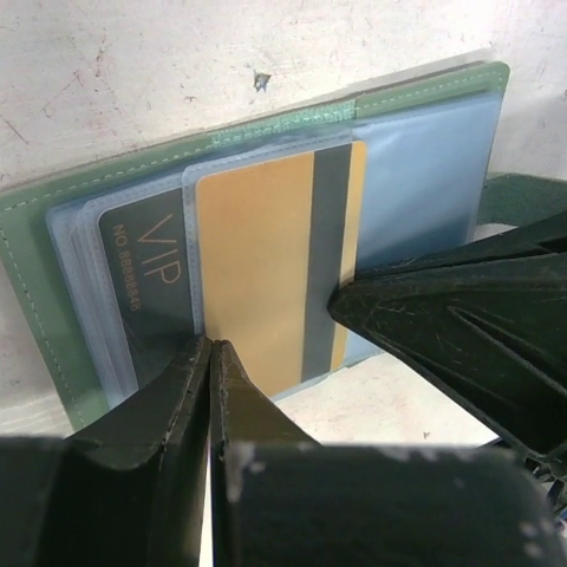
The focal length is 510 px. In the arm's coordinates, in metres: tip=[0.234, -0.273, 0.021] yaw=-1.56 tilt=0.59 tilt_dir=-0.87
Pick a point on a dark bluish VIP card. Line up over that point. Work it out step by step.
Dark bluish VIP card: pixel (141, 227)
Spot straight below the gripper: (190, 322)
Error right in the image: about -0.017 m
Error up in the image: about 0.038 m
Image right, in the arm's axes = (cos(yaw), sin(yaw)) = (cos(-1.56), sin(-1.56)) = (0.011, -1.000)
Image up, in the arm's axes = (-sin(yaw), cos(yaw)) = (1.000, 0.011)
Move = error right * image right + error up * image up = -0.017 * (0.011, -1.000) + 0.038 * (1.000, 0.011) = (0.038, 0.017) m
Goal = tip + move = (0.234, -0.273) + (0.038, 0.017) = (0.272, -0.256) m
Length of the move = sqrt(0.038^2 + 0.017^2) = 0.042 m
Already lined up (within 0.02 m)? 0.042 >= 0.02, so no
